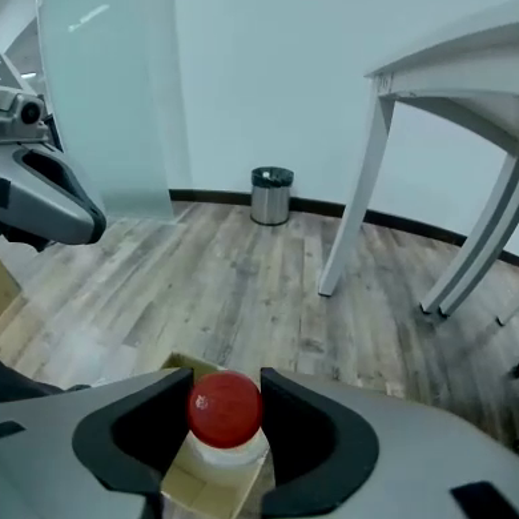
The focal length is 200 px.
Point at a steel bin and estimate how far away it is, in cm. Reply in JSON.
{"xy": [272, 197], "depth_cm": 106.3}
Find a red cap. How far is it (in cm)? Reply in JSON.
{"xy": [225, 410], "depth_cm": 8.7}
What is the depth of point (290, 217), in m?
1.23
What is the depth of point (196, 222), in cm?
122.9
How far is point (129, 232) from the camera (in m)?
1.20
